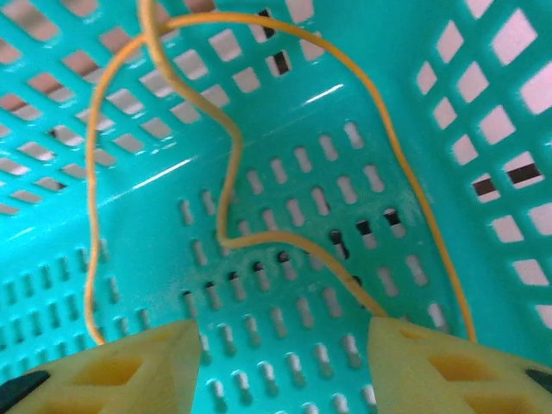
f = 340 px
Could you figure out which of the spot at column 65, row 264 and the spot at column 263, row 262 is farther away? the spot at column 65, row 264
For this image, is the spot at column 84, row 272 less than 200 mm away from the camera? yep
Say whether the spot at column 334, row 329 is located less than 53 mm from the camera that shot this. nope
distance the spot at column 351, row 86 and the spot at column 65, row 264 126 mm
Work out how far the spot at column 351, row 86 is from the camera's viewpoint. 111 mm
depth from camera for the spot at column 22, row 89 86 mm
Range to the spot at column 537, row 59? 67 mm
